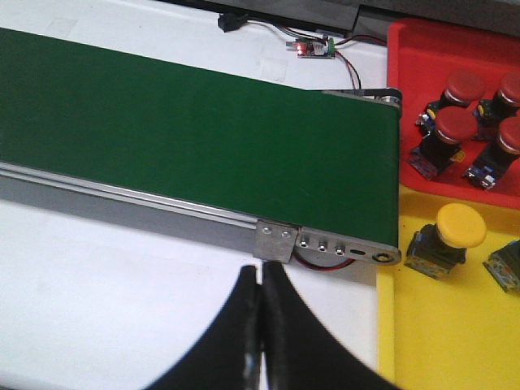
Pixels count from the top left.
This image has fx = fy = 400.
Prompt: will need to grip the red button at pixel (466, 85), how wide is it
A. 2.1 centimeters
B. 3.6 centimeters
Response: B

